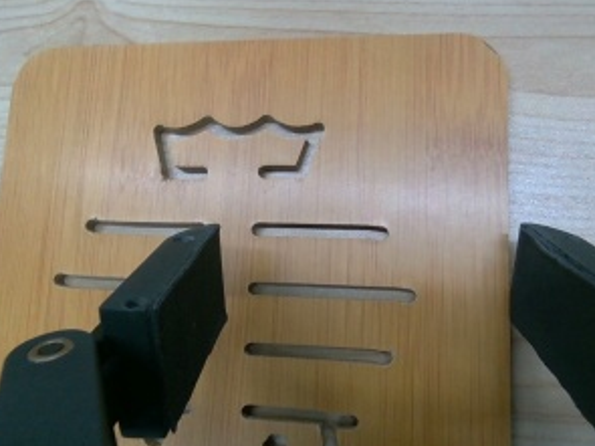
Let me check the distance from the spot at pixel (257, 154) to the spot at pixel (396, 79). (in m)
0.042 m
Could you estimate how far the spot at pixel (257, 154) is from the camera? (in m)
0.120 m
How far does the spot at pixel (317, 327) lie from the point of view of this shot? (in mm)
110 mm
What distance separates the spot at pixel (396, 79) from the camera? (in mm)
115 mm
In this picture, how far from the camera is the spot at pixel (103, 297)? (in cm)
12.4 cm
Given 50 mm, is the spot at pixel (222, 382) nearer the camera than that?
no
